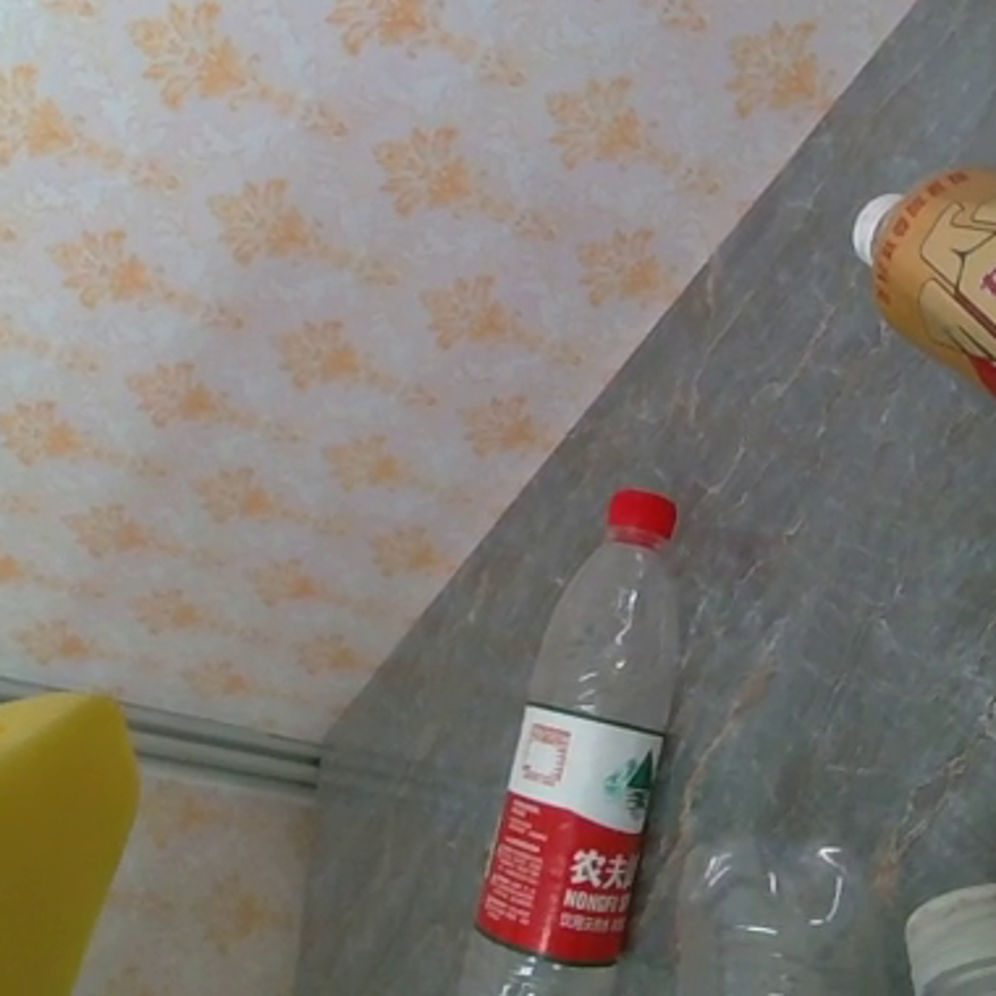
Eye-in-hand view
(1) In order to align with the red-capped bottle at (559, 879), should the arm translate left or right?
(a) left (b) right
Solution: a
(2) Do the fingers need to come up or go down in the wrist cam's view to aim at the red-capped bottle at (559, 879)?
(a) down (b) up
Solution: a
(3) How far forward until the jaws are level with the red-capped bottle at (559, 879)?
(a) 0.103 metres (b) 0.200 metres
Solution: b
